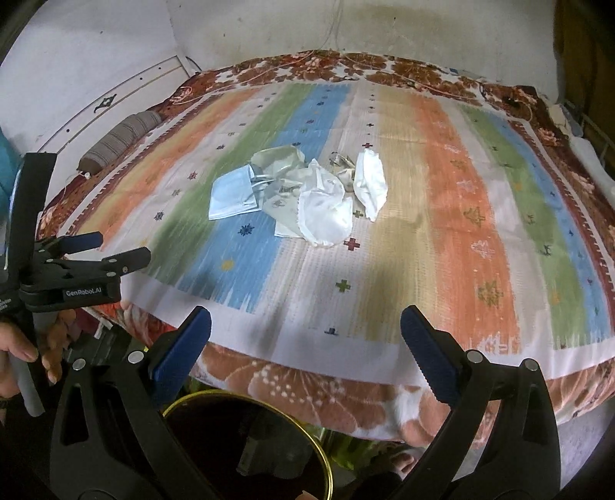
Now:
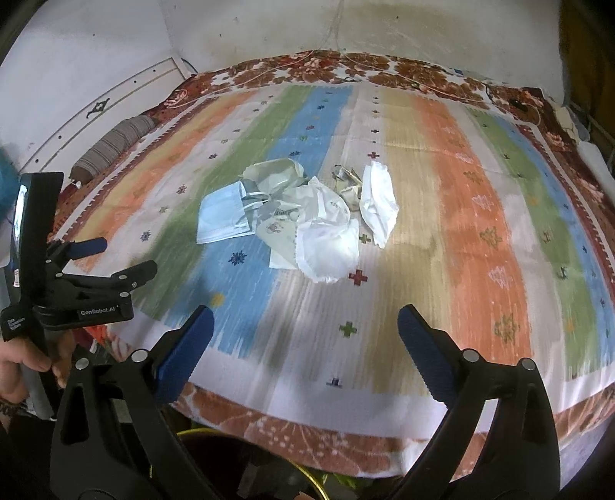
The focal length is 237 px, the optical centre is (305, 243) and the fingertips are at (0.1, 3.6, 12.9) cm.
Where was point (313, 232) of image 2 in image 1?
[313, 200]
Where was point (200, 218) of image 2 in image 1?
[211, 197]
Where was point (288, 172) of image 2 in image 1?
[290, 159]
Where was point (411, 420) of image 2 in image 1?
[402, 368]
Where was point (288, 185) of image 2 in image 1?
[291, 169]
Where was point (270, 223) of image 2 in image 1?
[275, 200]
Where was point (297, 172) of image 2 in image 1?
[298, 157]
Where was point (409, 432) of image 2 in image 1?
[400, 379]
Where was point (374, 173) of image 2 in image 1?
[366, 158]
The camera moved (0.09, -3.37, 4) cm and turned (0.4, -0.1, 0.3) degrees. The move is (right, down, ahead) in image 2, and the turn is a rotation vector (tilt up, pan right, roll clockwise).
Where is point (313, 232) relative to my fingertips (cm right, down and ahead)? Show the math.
Same point in image 1: (313, 200)
Lens distortion: small
With the camera's turn undone = (313, 200) rotated by (-0.4, 0.1, -0.3) degrees = (313, 202)
Shift in y = 202 - 232 = -30 px
Pixels from centre = 202 - 243 = -41 px
Depth = (focal length * move down - pixels from centre * move ahead) / shift = (237 * (-3.37) - (-41) * 4) / (-30) = (-798.69 - (-164)) / (-30) = -634.69 / (-30) = 21.2 cm
Right of the camera = (x - centre x) * depth / focal length = (313 - 305) * 21.2 / 237 = 0.7 cm
Down from the camera = (y - centre y) * depth / focal length = (232 - 243) * 21.2 / 237 = -1.0 cm
From the fingertips = (right, down, depth) - fingertips = (0.7, -1.0, 21.2) - (0.1, 3.6, 12.9) = (0.6, -4.6, 8.3) cm
Would closing now pinch that exact spot? no
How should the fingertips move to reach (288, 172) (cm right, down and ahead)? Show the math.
Same point in image 1: (290, 159)
Lens distortion: too large to triangulate
Depth by eye ≈ 33.1 cm
Right of the camera ≈ -2.5 cm
Down from the camera ≈ -10.1 cm
From the fingertips = (right, down, depth) - fingertips = (-2.5, -10.1, 33.1) - (0.1, 3.6, 12.9) = (-2.6, -13.7, 20.2) cm
Would closing now pinch that exact spot? no
